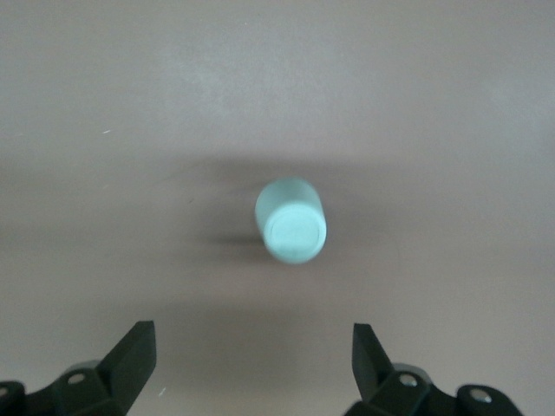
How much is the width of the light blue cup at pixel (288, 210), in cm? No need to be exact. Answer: around 6 cm
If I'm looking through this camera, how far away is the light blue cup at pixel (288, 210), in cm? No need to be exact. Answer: around 29 cm
